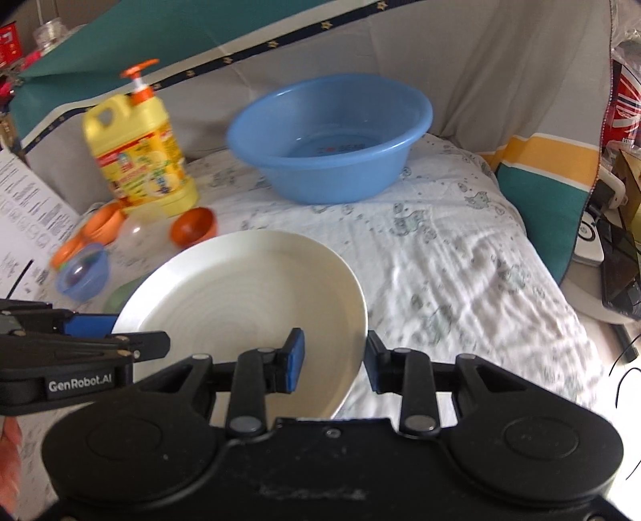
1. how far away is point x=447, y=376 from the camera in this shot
8.7 centimeters
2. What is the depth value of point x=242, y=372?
7.8 centimeters
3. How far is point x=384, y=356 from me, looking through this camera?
10.2 centimeters
